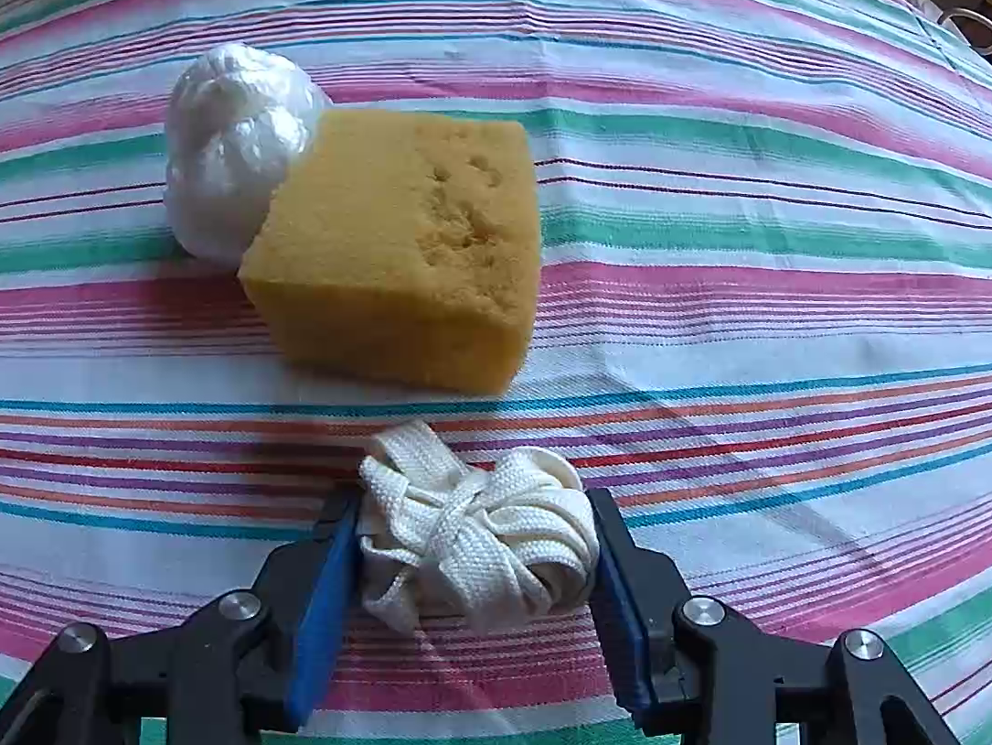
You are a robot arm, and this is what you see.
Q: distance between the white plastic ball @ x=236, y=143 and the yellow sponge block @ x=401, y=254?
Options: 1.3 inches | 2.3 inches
2.3 inches
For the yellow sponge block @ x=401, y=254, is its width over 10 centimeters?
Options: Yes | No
No
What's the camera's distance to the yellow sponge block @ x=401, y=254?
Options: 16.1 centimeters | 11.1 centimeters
11.1 centimeters
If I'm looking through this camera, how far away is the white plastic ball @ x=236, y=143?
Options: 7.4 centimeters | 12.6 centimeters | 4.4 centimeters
12.6 centimeters
